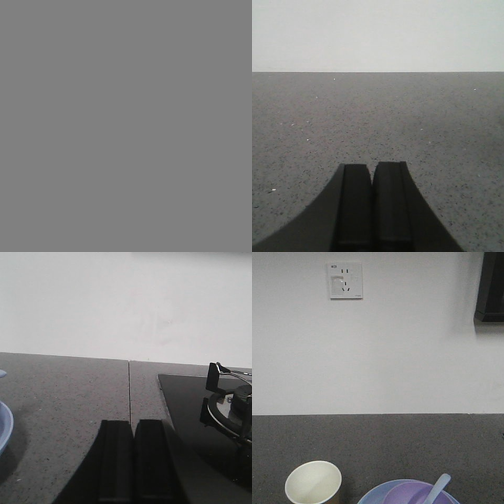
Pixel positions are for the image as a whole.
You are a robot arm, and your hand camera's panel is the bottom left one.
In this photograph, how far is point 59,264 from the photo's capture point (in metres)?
0.57

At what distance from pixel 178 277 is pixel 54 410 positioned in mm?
402

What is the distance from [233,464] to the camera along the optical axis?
0.29 meters

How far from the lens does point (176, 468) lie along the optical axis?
0.08 m

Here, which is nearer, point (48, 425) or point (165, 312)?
point (48, 425)

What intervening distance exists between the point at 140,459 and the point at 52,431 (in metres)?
0.27

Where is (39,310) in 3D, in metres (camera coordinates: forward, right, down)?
(0.602, -0.200, -0.156)

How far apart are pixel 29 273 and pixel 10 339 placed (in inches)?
6.31

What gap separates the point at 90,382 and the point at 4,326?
0.28m

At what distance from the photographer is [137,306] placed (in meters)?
0.60

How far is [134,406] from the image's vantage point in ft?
1.36

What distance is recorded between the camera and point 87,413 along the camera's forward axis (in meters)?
0.38

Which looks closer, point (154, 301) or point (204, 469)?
point (204, 469)

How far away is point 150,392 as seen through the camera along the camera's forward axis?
1.544 feet

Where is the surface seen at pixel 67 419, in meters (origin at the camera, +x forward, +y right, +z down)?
(0.364, -0.081, 0.058)

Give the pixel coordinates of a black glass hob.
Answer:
[202, 426]

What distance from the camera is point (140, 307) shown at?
60.0 cm

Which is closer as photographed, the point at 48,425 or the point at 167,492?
the point at 167,492
